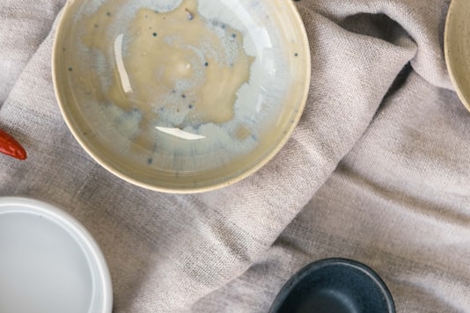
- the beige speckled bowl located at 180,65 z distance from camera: 52 cm
